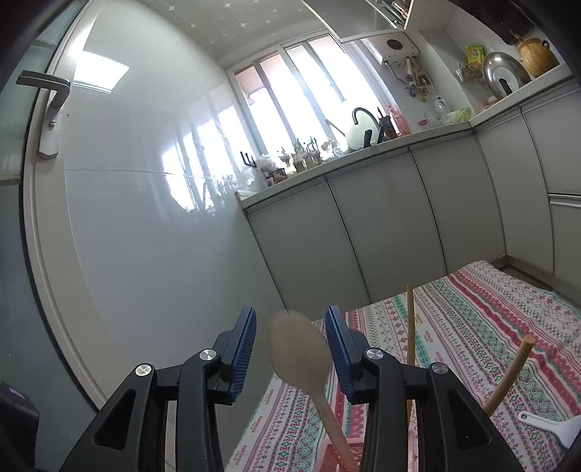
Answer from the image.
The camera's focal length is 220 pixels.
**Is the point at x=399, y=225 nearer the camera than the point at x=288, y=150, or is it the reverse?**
the point at x=399, y=225

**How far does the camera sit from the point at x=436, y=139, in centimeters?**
approximately 75.1 cm

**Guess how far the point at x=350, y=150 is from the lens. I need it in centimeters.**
approximately 137.7 cm

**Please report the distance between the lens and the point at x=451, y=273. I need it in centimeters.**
approximately 49.0 cm

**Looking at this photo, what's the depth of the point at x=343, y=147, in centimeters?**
approximately 143.4 cm

